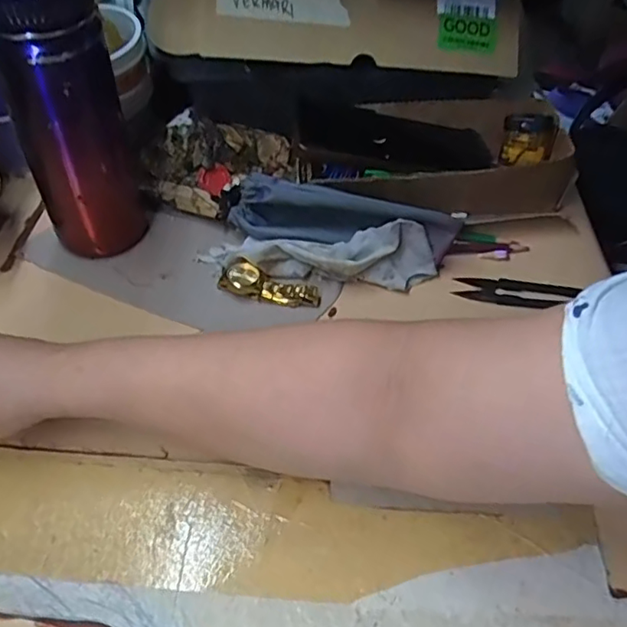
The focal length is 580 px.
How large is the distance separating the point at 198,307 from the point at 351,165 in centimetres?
16.5

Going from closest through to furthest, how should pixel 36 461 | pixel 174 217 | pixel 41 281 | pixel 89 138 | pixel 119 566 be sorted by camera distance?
pixel 119 566, pixel 36 461, pixel 89 138, pixel 41 281, pixel 174 217

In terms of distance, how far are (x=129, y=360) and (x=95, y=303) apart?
155 mm

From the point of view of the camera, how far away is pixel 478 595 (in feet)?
1.041

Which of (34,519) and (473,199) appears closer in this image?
(34,519)

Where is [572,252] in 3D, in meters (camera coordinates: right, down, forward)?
(0.212, -0.050, 0.475)

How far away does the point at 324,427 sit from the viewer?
0.291 m

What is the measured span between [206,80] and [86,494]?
13.53 inches

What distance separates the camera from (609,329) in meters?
0.206

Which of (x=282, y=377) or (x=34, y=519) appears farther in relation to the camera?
(x=34, y=519)

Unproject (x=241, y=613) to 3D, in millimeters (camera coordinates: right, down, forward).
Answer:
(-39, 161, 311)

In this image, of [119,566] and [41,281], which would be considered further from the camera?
[41,281]

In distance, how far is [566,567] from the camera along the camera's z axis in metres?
0.325

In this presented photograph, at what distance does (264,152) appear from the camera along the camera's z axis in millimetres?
536

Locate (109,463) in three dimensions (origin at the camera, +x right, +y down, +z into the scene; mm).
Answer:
(-128, 94, 363)

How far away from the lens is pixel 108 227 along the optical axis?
461 mm

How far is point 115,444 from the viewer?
1.221ft

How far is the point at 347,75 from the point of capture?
1.545 feet

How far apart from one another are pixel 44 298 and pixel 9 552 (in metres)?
0.193

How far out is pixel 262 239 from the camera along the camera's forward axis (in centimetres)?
46.7

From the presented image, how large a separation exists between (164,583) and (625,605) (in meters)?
0.249

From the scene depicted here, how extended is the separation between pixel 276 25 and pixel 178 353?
28.9 cm

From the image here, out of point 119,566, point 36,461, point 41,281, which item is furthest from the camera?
point 41,281
